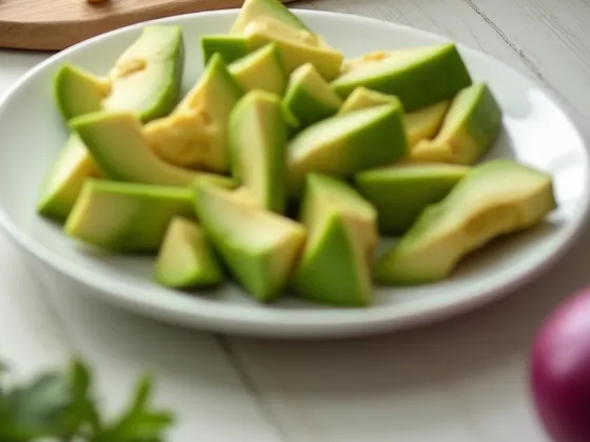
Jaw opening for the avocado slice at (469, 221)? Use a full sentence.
A gripper closing on the avocado slice at (469, 221) needs an opening of about 24 millimeters.
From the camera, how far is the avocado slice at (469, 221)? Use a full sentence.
Along the camera's viewing axis, the avocado slice at (469, 221) is 965 millimeters out.
